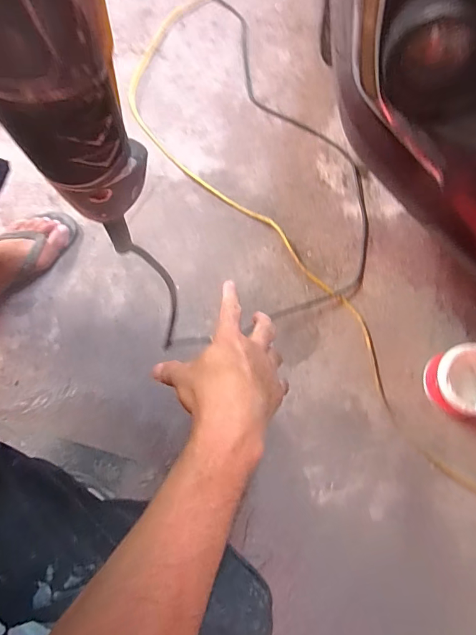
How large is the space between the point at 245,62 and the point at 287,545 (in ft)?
3.13

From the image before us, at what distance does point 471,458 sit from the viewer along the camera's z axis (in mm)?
628

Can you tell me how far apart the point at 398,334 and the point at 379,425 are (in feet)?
0.55

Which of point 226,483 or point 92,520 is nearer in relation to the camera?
point 226,483

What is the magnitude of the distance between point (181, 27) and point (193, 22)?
0.098 feet

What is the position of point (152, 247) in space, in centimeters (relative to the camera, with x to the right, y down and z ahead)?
(-16.4, -13.6, 76.8)

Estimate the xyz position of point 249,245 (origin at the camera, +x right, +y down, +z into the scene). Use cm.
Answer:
(2.4, -13.8, 74.9)

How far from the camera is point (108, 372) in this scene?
0.71 meters

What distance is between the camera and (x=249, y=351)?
36.2cm

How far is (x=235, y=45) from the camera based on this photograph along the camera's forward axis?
88.1 cm

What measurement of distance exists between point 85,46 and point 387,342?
0.66 meters

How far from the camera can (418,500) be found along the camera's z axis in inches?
24.72

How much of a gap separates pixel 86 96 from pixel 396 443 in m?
0.66

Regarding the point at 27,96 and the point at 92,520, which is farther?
the point at 92,520

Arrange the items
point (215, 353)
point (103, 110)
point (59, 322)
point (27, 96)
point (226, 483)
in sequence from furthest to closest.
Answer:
point (59, 322) > point (215, 353) > point (226, 483) > point (103, 110) > point (27, 96)

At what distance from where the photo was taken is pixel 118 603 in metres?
0.26

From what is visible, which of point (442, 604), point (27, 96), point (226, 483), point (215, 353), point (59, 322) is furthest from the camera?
point (59, 322)

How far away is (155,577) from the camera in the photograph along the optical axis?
262mm

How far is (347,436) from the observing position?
65.3 centimetres

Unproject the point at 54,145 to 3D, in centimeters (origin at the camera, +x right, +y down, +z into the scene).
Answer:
(-6.8, -6.4, 14.9)

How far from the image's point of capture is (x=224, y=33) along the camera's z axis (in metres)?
0.89

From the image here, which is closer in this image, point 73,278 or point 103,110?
point 103,110

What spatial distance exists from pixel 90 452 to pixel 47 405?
0.11m
